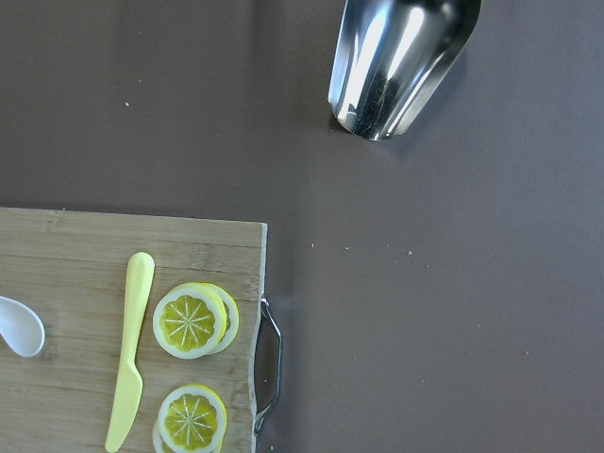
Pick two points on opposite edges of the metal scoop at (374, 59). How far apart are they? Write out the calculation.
Actual span ≈ 8.5 cm
Opposite edges: (336, 52), (445, 73)
Span in the image = √((445 - 336)² + (73 - 52)²) = 111 px
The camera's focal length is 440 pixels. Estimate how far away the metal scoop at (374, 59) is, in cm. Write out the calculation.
Depth = focal length · actual span / span in the image = 440 · 8.5 / 111 = 33.7 cm
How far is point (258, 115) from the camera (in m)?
0.374
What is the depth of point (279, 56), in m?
0.372
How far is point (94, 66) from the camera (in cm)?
39.0
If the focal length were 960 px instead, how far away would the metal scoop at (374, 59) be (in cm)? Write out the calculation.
Depth = focal length · actual span / span in the image = 960 · 8.5 / 111 = 73.5 cm
